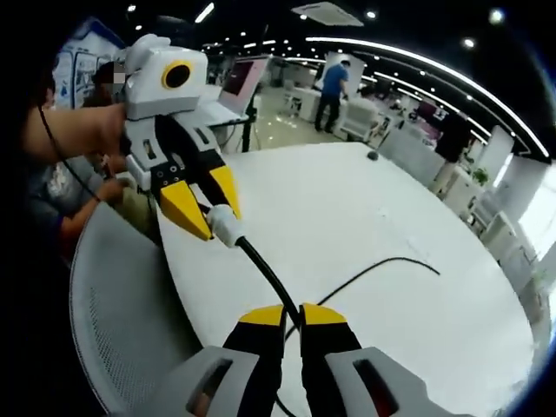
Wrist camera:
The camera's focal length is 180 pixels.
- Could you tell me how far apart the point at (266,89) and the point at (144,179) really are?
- I get 591.2 cm.
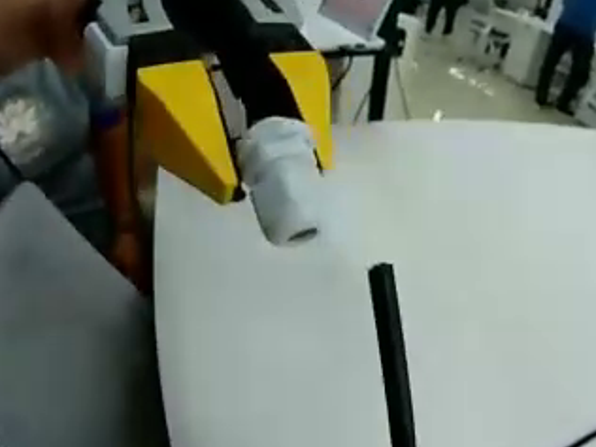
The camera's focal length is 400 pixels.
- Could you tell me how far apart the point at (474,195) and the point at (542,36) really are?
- I get 358.1 cm.
